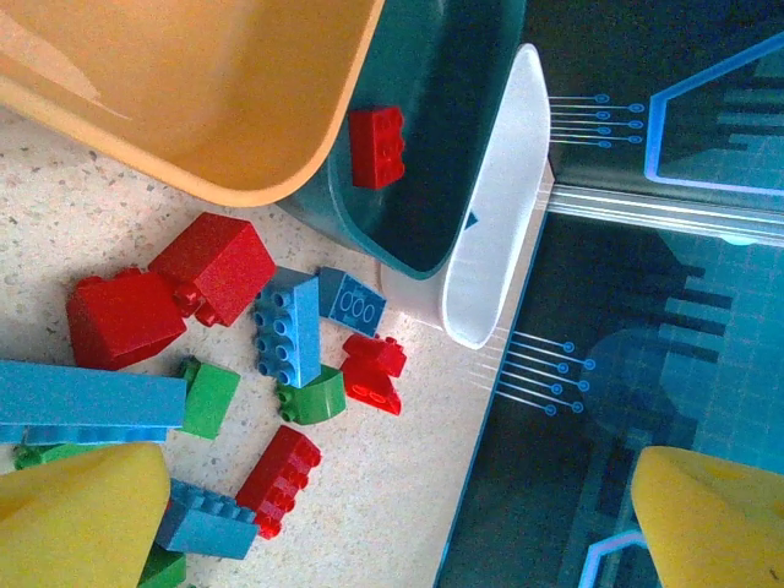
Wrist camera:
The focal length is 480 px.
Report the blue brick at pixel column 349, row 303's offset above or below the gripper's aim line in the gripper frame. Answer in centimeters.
7.6 down
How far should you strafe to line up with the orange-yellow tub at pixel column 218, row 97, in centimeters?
7.9 left
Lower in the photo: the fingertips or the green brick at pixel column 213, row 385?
The fingertips.
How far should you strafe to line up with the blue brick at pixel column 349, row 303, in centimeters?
3.3 left
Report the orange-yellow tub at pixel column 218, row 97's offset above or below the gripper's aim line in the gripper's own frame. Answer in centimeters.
5.5 up
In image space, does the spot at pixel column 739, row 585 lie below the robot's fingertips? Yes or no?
Yes.
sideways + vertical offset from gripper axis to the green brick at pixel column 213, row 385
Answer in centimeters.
8.5 left, then 6.3 down
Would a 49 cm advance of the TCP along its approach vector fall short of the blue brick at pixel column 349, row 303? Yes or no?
No.
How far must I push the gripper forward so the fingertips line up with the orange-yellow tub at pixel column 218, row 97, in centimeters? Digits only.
15.1
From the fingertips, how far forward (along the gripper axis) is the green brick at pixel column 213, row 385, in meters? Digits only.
0.105
